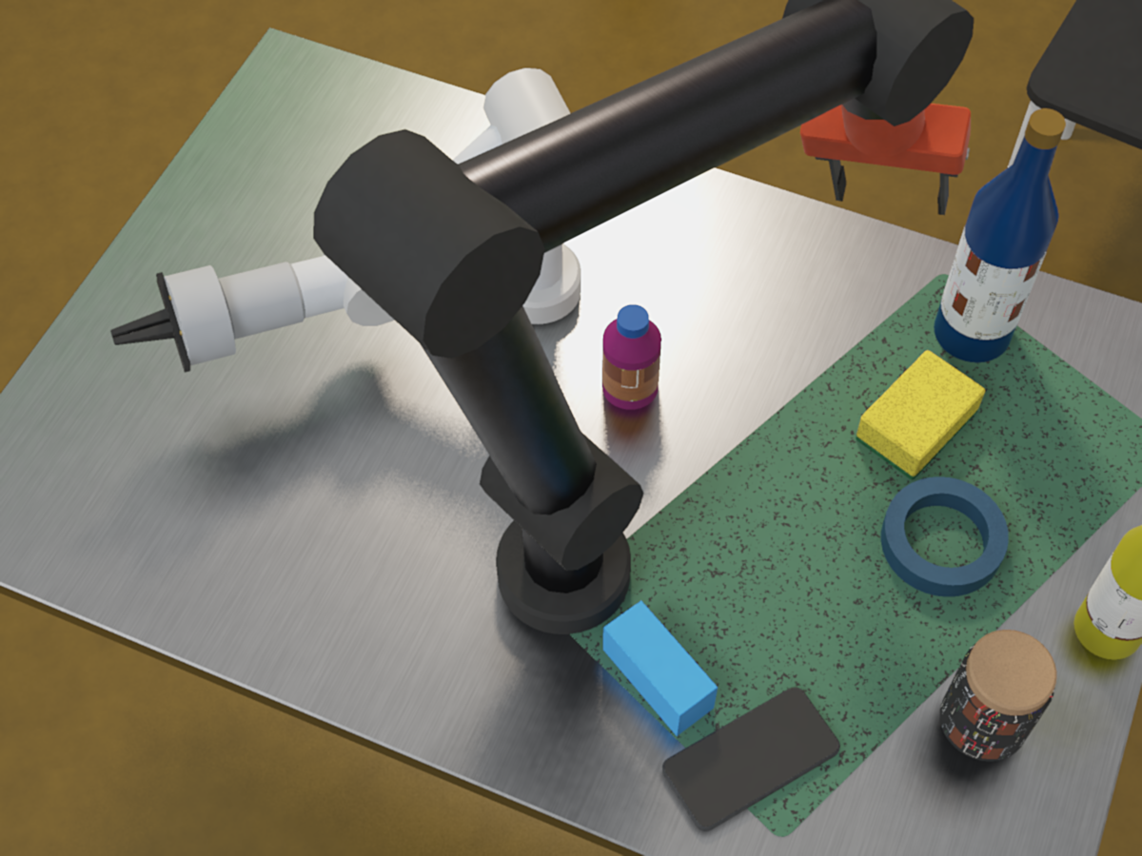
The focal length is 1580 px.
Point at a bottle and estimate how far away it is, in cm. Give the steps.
Location: (631, 359)
Opposite edges: (602, 354), (661, 358)
Size in pixels = sqrt((661 - 602)^2 + (358 - 354)^2) = 59 px
Actual size: about 5.5 cm
Depth = focal length * actual size / size in pixels = 1580 * 5.5 / 59 = 147.3 cm
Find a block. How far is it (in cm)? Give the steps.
Location: (659, 668)
Opposite edges: (617, 618), (701, 717)
Size in pixels = sqrt((701 - 617)^2 + (717 - 618)^2) = 130 px
Actual size: about 10.9 cm
Depth = focal length * actual size / size in pixels = 1580 * 10.9 / 130 = 132.5 cm
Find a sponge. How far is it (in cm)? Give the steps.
Location: (919, 415)
Opposite edges: (879, 456), (958, 372)
Size in pixels = sqrt((958 - 879)^2 + (456 - 372)^2) = 115 px
Actual size: about 11.1 cm
Depth = focal length * actual size / size in pixels = 1580 * 11.1 / 115 = 152.5 cm
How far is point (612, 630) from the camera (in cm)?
135.0
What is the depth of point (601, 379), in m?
1.523
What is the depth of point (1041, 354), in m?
1.553
